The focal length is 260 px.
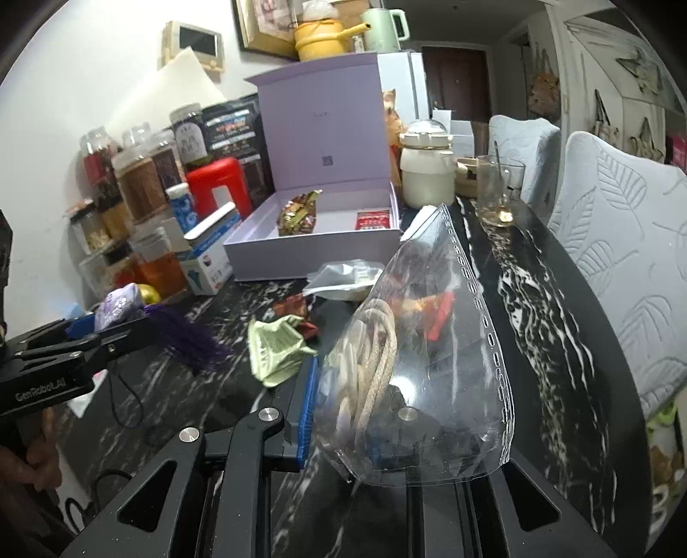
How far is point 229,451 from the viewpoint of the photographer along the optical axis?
0.06 m

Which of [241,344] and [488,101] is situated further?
[488,101]

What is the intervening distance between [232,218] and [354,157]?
237 mm

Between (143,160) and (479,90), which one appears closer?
(143,160)

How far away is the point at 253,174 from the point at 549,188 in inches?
26.06

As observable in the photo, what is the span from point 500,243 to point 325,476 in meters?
0.37

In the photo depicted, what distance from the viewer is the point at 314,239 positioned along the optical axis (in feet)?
0.96

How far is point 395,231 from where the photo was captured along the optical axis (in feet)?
0.90

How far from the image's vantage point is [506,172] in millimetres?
311

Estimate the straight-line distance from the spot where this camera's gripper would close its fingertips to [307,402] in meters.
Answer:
0.04

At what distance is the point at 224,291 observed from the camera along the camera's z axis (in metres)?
0.33

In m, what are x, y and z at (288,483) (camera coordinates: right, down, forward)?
(-0.033, 0.127, 0.141)

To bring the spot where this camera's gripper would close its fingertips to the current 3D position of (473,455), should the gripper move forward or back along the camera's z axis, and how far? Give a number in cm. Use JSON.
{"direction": "back", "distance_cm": 8.1}

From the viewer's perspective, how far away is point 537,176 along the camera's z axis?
42.5 cm

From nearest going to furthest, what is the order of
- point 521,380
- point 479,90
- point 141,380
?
point 521,380
point 141,380
point 479,90

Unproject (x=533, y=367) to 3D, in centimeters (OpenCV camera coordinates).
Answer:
(16.8, 6.4, 17.5)

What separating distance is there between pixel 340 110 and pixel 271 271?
0.30 m

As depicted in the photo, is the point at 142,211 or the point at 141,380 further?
the point at 142,211

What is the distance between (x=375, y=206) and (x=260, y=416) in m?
0.45

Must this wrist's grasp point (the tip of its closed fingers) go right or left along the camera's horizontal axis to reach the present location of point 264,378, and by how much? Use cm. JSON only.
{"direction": "left", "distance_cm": 6.2}

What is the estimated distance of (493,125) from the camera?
2.166 feet

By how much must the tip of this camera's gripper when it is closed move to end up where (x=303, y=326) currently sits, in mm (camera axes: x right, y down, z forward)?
(-33, -5, 116)

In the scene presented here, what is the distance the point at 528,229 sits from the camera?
0.36 meters

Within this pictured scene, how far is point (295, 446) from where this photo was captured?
0.07 m

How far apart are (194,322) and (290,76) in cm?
43.2

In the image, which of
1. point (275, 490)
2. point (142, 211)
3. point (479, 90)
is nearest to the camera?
point (275, 490)

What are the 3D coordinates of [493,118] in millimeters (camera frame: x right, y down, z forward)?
(539, -603, 648)
